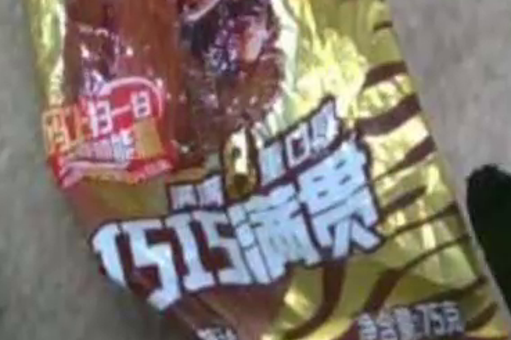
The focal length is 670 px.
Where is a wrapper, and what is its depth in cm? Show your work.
Pixel: (240, 147)
Edge pixels: (45, 138), (389, 19)
Apparent size = √((389 - 45)² + (138 - 19)²) = 364 px
Physical size ≈ 7.3 cm
Distance = focal length × physical size / apparent size = 670 × 7.3 / 364 = 13.4 cm
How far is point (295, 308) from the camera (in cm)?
13.0
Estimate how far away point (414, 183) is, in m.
0.130
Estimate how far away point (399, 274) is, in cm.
12.9
